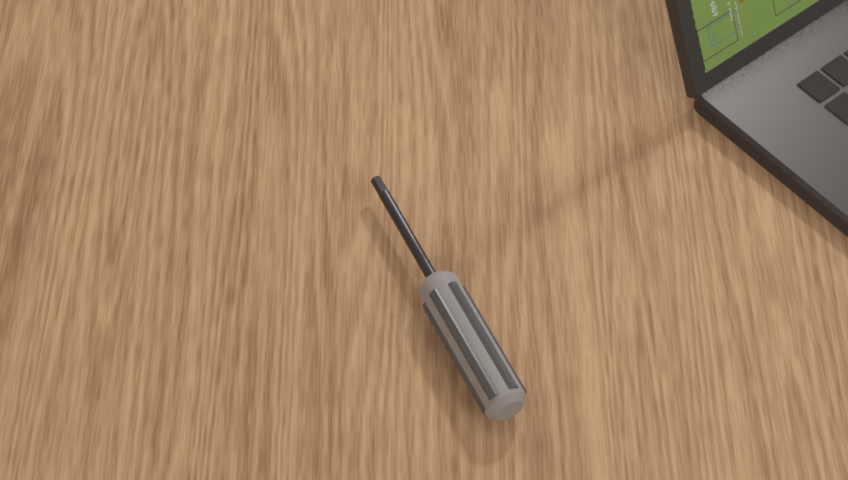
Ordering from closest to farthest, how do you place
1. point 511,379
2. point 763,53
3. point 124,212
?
point 511,379 < point 124,212 < point 763,53

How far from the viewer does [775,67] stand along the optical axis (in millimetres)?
848

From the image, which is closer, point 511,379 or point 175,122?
point 511,379

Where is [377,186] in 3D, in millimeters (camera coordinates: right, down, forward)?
(-23, -26, 781)

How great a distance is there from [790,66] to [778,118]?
1.54 inches

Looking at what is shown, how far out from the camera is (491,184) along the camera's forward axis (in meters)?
0.803

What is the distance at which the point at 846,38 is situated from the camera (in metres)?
0.865

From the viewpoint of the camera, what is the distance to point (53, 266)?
2.478 ft

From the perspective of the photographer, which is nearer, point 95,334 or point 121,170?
point 95,334

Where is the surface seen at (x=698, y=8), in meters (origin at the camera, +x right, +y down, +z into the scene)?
(0.139, -0.117, 0.816)

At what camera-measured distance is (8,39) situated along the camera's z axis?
2.763 ft

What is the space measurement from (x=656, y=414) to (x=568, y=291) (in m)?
0.076

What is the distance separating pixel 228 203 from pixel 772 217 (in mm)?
270

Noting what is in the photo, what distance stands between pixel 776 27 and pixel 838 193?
0.108 meters

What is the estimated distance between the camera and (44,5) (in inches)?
33.82

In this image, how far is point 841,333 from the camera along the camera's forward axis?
0.760m

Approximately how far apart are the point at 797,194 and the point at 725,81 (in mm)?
74

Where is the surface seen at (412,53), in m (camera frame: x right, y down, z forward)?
(-0.006, -0.099, 0.854)

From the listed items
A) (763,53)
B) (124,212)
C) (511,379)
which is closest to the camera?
(511,379)

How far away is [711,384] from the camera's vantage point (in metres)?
0.738

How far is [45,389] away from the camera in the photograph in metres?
0.714

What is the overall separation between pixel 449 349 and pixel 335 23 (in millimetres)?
223
